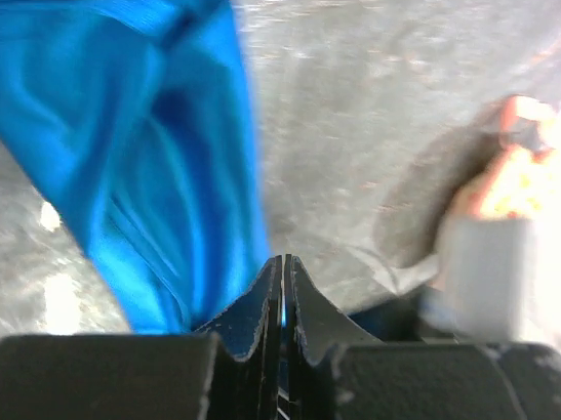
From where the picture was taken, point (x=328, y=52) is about 19.5 cm away.
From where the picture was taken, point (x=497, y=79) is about 35.2 cm away.
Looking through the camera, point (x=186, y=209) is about 16.8 cm away.
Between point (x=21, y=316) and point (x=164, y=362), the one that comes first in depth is point (x=164, y=362).
